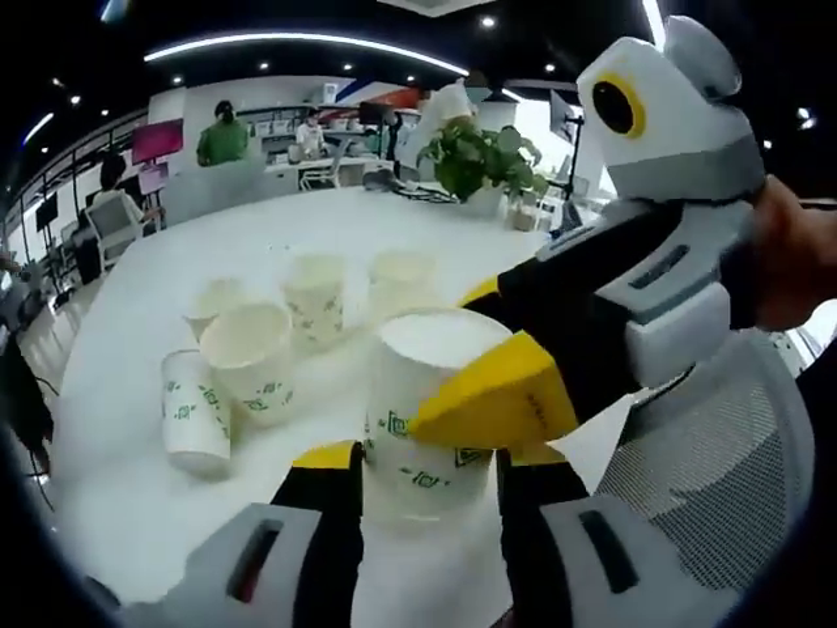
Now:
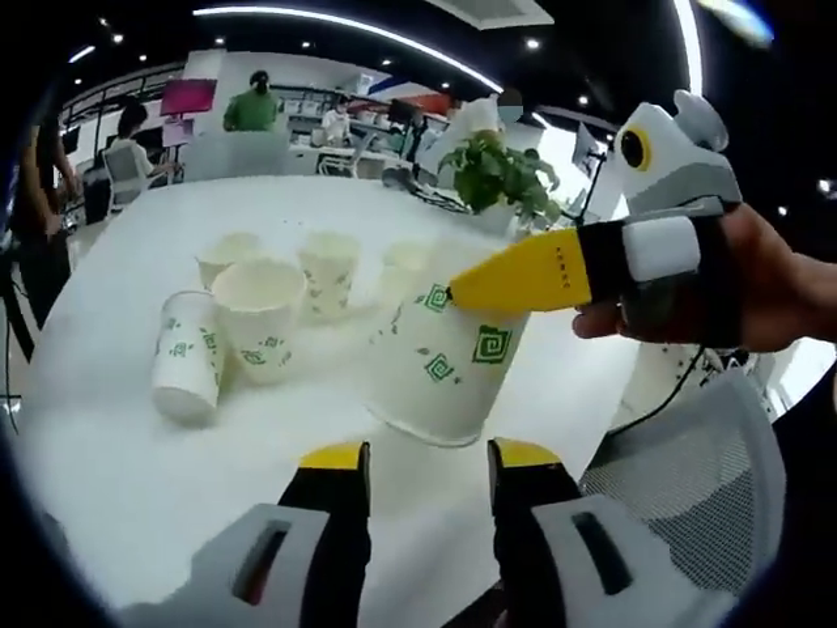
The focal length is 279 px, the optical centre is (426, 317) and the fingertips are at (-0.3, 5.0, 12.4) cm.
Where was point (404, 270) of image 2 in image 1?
[393, 281]
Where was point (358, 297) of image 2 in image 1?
[352, 316]
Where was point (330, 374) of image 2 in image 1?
[336, 404]
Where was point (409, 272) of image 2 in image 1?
[398, 283]
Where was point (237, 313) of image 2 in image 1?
[226, 370]
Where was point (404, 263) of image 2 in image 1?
[392, 274]
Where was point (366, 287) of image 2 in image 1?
[358, 302]
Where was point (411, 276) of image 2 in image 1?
[399, 288]
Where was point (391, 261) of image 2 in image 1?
[376, 277]
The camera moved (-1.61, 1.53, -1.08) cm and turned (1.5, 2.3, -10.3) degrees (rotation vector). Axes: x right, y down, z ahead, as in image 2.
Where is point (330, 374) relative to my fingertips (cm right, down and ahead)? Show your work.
Match in image 1: (336, 404)
Lens distortion: too large to triangulate
Depth ≈ 23.0 cm
Right of the camera ≈ -8.4 cm
Down from the camera ≈ 5.0 cm
Offset = (right, down, depth) - fingertips = (-8.4, 5.0, 23.0) - (-0.3, 5.0, 12.4) = (-8.1, 0.0, 10.6) cm
Would closing now pinch that exact spot? no
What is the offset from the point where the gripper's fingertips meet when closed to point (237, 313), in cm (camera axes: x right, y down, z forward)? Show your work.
Match in image 1: (226, 370)
Lens distortion: too large to triangulate
Depth ≈ 15.1 cm
Right of the camera ≈ -12.3 cm
Down from the camera ≈ -0.2 cm
Offset = (right, down, depth) - fingertips = (-12.3, -0.2, 15.1) - (-0.3, 5.0, 12.4) = (-12.0, -5.2, 2.7) cm
Would closing now pinch that exact spot? no
